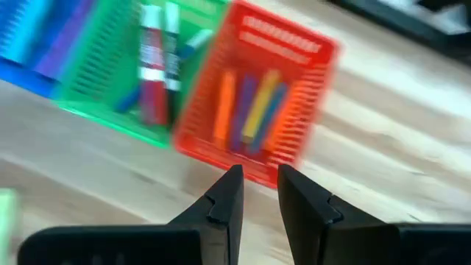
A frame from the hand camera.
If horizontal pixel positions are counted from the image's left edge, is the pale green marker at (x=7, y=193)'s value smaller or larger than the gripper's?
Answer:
smaller
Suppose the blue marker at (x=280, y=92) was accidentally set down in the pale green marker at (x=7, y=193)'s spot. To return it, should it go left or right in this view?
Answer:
right
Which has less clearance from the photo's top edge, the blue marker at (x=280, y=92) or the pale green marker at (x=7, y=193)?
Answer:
the blue marker
